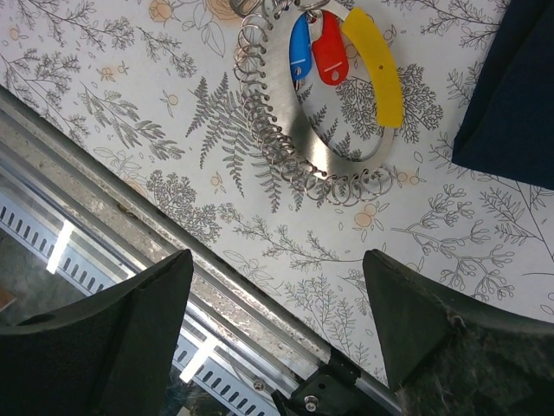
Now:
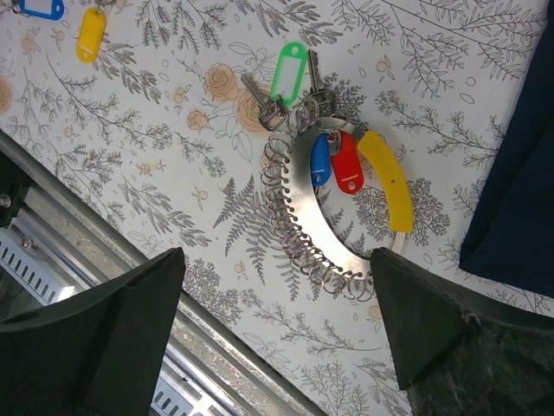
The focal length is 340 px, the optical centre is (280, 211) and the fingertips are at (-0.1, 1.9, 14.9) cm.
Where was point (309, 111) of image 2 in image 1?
out of view
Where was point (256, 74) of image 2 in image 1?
out of view
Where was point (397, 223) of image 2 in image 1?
[386, 118]
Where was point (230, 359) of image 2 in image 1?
[211, 279]
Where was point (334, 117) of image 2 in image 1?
out of view
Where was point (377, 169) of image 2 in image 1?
[364, 54]
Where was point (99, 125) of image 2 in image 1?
[50, 23]
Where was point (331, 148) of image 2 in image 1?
[313, 33]
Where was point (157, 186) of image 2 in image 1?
[121, 93]
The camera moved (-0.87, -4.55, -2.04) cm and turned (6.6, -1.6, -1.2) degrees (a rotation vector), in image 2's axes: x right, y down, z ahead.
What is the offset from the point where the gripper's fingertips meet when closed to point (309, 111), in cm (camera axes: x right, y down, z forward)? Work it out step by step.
Match in image 1: out of view, so can't triangulate
Estimated depth ≈ 26.4 cm
Right of the camera = (x - centre x) × depth / focal length = (309 - 280) × 26.4 / 340 = 2.3 cm
Down from the camera = (y - centre y) × depth / focal length = (111 - 211) × 26.4 / 340 = -7.8 cm
From the fingertips = (right, down, depth) - fingertips = (2.3, -7.8, 26.4) - (-0.1, 1.9, 14.9) = (2.4, -9.7, 11.5) cm
Between the fingers? no
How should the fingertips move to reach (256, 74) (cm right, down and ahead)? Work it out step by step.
Match in image 1: out of view, so can't triangulate
Estimated depth ≈ 27.5 cm
Right of the camera = (x - centre x) × depth / focal length = (256 - 280) × 27.5 / 340 = -1.9 cm
Down from the camera = (y - centre y) × depth / focal length = (74 - 211) × 27.5 / 340 = -11.1 cm
From the fingertips = (right, down, depth) - fingertips = (-1.9, -11.1, 27.5) - (-0.1, 1.9, 14.9) = (-1.8, -13.0, 12.6) cm
Between the fingers? no
